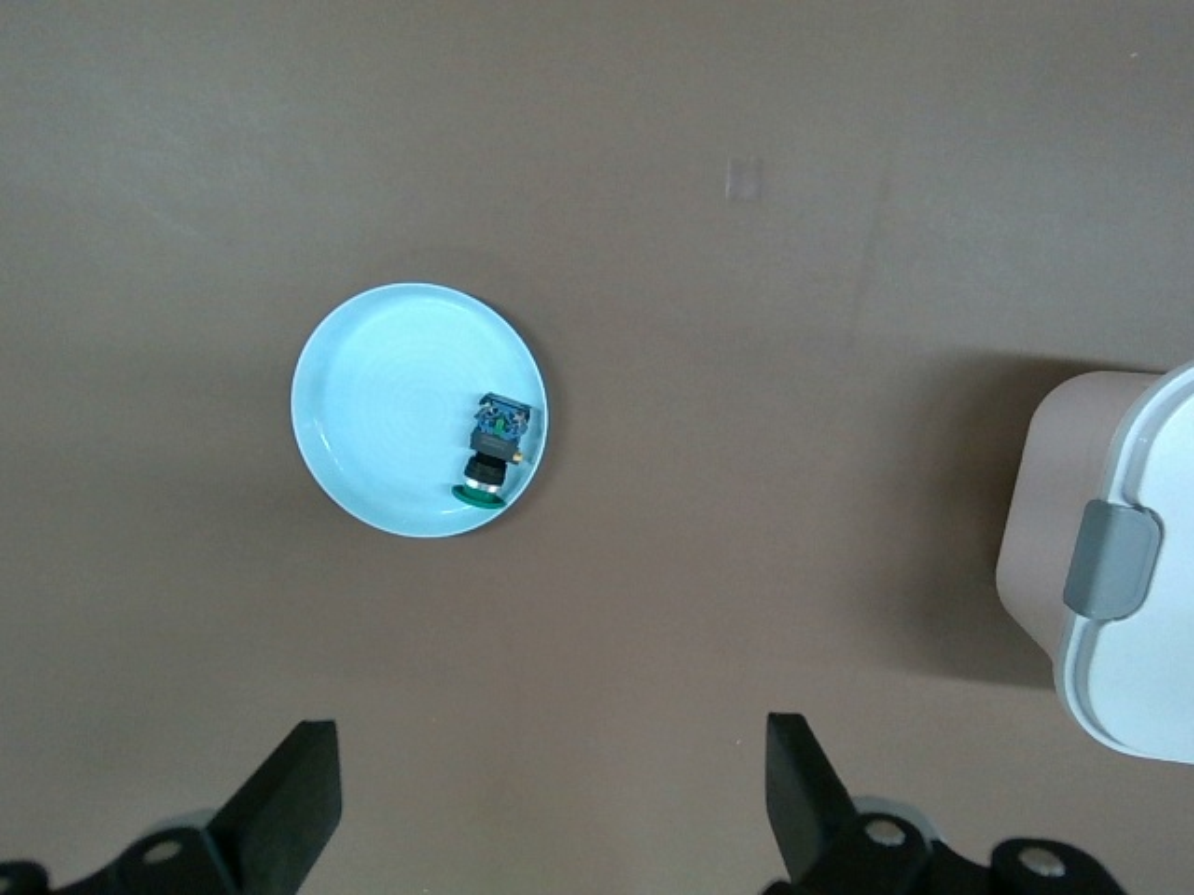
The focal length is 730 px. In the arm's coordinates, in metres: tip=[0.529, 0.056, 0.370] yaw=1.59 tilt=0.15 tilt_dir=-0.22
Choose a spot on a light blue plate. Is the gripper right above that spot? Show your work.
Light blue plate: at (396, 371)
Going straight down, the gripper lands at: (605, 423)
Gap right in the picture ≈ -0.150 m
Gap up in the picture ≈ 0.041 m
Picture right, in the arm's axes = (cos(yaw), sin(yaw)) = (cos(1.59), sin(1.59)) = (-0.019, 1.000)
Picture up, in the arm's axes = (-sin(yaw), cos(yaw)) = (-1.000, -0.019)
Move = gap right * picture right + gap up * picture up = -0.150 * (-0.019, 1.000) + 0.041 * (-1.000, -0.019) = (-0.038, -0.151) m
Goal = tip + move = (0.529, 0.056) + (-0.038, -0.151) = (0.491, -0.095) m
Length of the move = sqrt((-0.038)^2 + (-0.151)^2) = 0.156 m
Lined up (within 0.02 m)? 0.156 >= 0.02, so no
